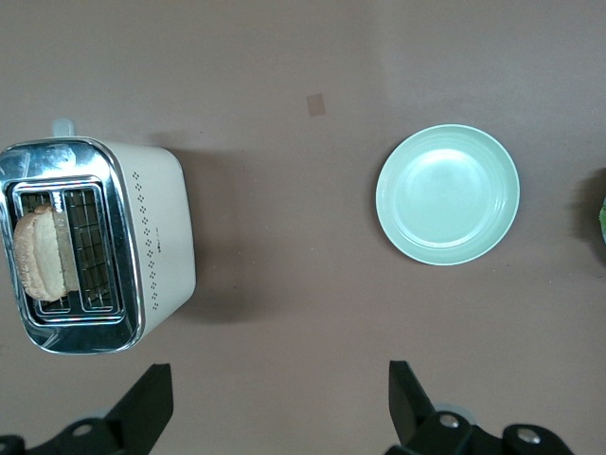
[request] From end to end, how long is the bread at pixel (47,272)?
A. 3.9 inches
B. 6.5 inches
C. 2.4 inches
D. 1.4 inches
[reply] A. 3.9 inches
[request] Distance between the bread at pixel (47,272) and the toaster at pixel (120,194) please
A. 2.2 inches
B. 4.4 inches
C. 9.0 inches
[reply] B. 4.4 inches
